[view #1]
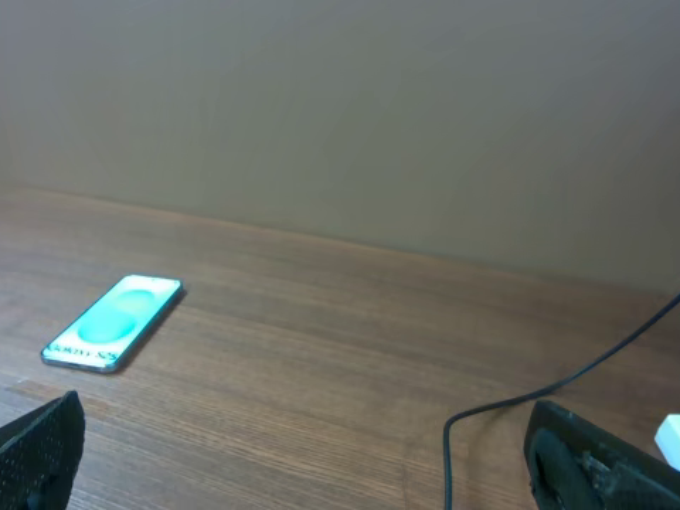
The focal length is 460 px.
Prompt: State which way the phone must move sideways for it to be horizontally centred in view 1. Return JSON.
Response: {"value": "right"}

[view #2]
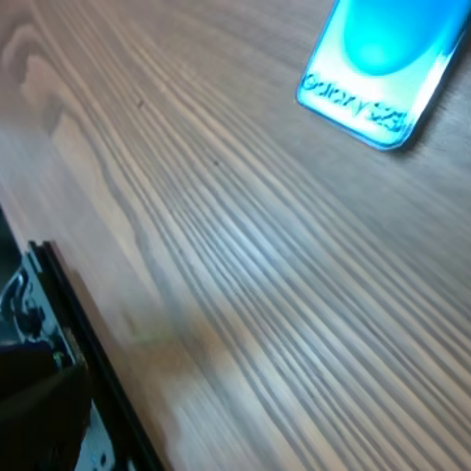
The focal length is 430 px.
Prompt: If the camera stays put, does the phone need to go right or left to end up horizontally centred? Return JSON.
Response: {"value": "left"}

